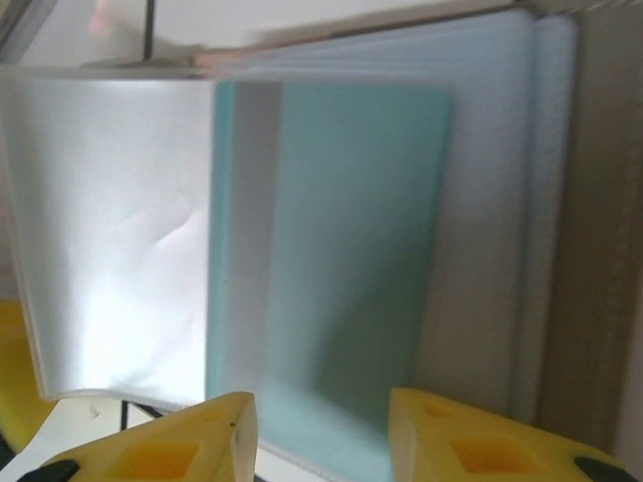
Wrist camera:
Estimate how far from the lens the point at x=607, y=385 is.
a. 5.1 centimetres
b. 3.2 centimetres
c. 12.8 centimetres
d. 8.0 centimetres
d.
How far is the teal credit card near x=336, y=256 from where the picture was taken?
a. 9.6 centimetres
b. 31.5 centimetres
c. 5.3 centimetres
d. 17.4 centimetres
a.
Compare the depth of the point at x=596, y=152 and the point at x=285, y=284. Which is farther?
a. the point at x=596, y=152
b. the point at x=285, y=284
b.
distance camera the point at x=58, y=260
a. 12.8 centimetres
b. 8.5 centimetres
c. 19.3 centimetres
a.
